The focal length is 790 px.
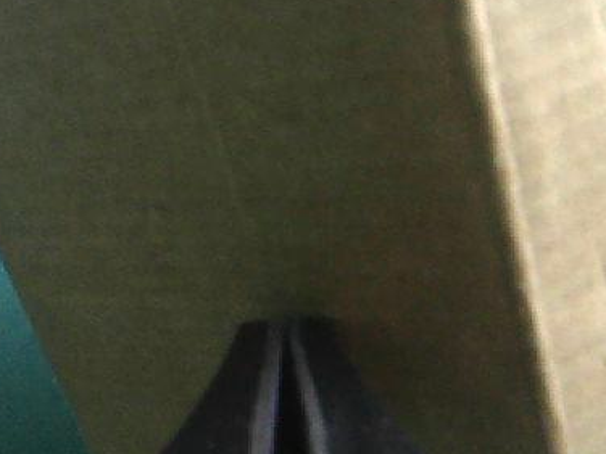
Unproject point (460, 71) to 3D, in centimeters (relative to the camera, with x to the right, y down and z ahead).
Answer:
(1.7, -1.7, 8.7)

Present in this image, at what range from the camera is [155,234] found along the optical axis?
135 millimetres

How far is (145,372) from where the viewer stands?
15.9 cm

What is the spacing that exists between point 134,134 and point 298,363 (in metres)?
0.048

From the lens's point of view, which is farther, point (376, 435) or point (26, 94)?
point (26, 94)

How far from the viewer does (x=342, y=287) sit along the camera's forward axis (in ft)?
0.374

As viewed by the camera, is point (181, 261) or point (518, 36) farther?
point (181, 261)

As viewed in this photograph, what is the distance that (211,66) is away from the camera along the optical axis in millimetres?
109

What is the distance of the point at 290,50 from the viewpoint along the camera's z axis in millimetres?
99

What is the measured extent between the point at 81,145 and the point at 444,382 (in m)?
0.072

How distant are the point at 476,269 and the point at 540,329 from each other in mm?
11

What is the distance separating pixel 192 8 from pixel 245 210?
3.1 centimetres

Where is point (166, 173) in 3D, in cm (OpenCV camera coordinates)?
(-2.2, -0.9, 12.6)

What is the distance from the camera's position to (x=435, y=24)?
8.6cm

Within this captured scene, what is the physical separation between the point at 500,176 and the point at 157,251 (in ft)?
0.220

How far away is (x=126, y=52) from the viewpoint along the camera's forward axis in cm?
11.8

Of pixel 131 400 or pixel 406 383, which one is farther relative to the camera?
pixel 131 400

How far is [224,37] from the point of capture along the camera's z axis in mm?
105

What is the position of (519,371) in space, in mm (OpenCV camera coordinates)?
(27, 18, 103)

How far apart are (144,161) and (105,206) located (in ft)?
0.056

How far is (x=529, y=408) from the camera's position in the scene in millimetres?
105
